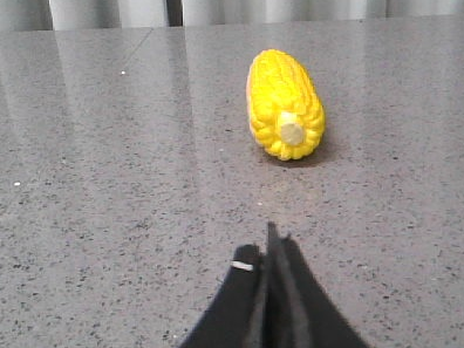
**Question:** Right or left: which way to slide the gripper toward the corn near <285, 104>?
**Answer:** right

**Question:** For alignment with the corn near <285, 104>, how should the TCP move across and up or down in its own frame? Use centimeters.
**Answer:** right by 1.2 cm; down by 4.1 cm

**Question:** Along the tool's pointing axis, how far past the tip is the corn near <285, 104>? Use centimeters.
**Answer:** 24.4 cm

